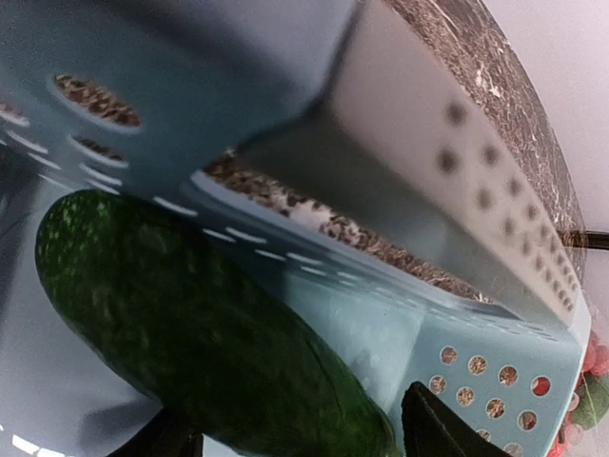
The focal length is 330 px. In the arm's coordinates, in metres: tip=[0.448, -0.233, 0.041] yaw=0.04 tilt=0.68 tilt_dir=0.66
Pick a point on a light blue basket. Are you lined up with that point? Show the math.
Light blue basket: pixel (398, 328)
Spot straight below the gripper: (304, 402)
Gap right in the picture ~ 0.065 m
Gap up in the picture ~ 0.005 m
Picture right, in the arm's axes = (cos(yaw), sin(yaw)) = (cos(0.04), sin(0.04)) = (0.999, 0.040)
Picture up, in the arm's axes = (-sin(yaw), cos(yaw)) = (-0.040, 0.999)
Move = gap right * picture right + gap up * picture up = 0.065 * (0.999, 0.040) + 0.005 * (-0.040, 0.999) = (0.065, 0.008) m
Goal = tip + move = (0.448, -0.233) + (0.065, 0.008) = (0.513, -0.225) m
Length of the move = sqrt(0.065**2 + 0.008**2) = 0.065 m
Lined up (within 0.02 m)? 0.065 >= 0.02, so no
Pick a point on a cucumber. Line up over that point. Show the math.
Cucumber: pixel (172, 314)
Spot straight below the gripper: (304, 402)
Gap right in the picture ~ -0.038 m
Gap up in the picture ~ 0.038 m
Picture right, in the arm's axes = (cos(yaw), sin(yaw)) = (cos(0.04), sin(0.04)) = (0.999, 0.040)
Picture up, in the arm's axes = (-sin(yaw), cos(yaw)) = (-0.040, 0.999)
Move = gap right * picture right + gap up * picture up = -0.038 * (0.999, 0.040) + 0.038 * (-0.040, 0.999) = (-0.039, 0.036) m
Goal = tip + move = (0.448, -0.233) + (-0.039, 0.036) = (0.409, -0.197) m
Length of the move = sqrt((-0.039)**2 + 0.036**2) = 0.053 m
Lined up already (within 0.02 m)? 0.053 >= 0.02, so no
